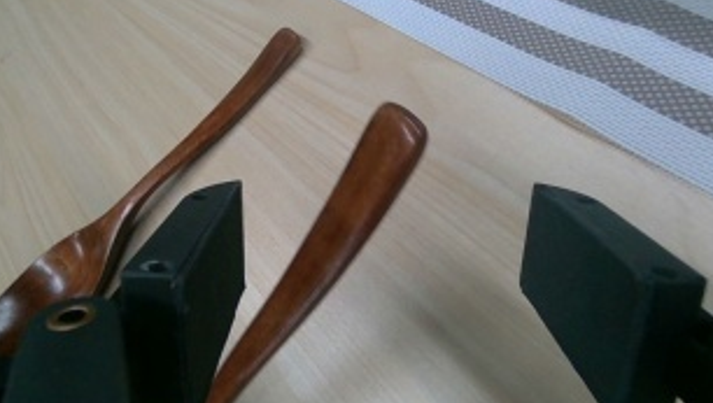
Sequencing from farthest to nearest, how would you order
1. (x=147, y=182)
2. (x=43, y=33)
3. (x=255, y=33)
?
(x=43, y=33), (x=255, y=33), (x=147, y=182)

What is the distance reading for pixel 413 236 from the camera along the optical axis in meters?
0.168

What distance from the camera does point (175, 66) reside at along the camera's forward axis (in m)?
0.249

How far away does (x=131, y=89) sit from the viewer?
10.12 inches

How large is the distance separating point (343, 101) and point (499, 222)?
0.258 ft

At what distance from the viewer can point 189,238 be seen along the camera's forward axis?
77mm

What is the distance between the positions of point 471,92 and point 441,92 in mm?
11

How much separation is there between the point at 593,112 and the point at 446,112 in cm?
4.7

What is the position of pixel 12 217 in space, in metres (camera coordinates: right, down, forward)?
(-0.180, 0.009, 0.257)

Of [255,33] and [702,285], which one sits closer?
[702,285]

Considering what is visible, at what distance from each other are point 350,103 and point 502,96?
57 millimetres

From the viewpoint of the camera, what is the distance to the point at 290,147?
0.202 meters

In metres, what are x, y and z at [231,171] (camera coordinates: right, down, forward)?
(-0.052, -0.013, 0.209)

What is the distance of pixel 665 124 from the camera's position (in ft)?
0.490

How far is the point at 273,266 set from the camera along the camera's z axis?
184 mm

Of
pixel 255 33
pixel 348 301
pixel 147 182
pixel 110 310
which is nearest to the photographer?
pixel 110 310

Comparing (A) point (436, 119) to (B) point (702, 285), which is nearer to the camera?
(B) point (702, 285)

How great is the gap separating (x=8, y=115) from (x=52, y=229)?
109 millimetres

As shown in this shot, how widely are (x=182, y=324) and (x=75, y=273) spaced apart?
17.0 cm

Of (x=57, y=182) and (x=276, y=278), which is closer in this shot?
(x=276, y=278)

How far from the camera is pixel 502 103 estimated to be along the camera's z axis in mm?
172

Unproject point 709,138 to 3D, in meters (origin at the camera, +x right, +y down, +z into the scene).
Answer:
(0.098, -0.018, 0.143)

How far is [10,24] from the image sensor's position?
342 millimetres
